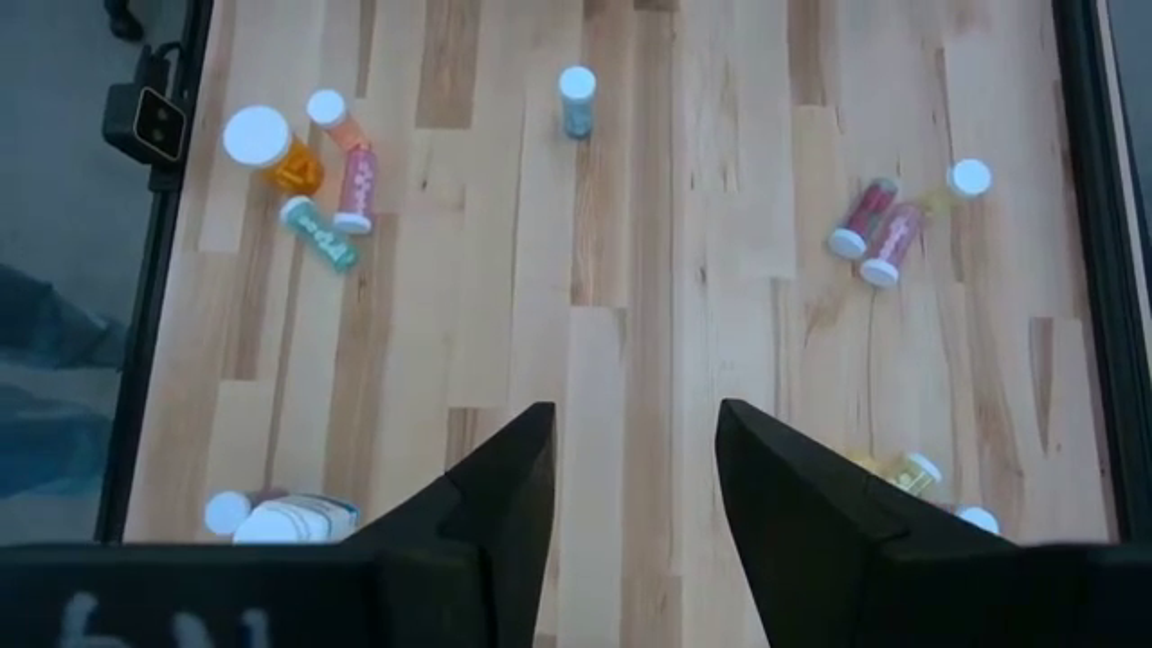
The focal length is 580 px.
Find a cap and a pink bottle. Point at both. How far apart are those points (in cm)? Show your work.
Cap: pixel (258, 134), depth ≈ 40.5 cm
Pink bottle: pixel (902, 225), depth ≈ 45.4 cm
Difference in the image plane ≈ 48.3 cm
Depth difference = 45.4 − 40.5 = 4.9 cm
Total distance = √(difference in the image plane² + depth difference²) = √(48.3² + 4.9²) = 48.5 cm
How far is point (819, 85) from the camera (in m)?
0.484
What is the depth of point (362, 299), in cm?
45.1
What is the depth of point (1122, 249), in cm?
44.4
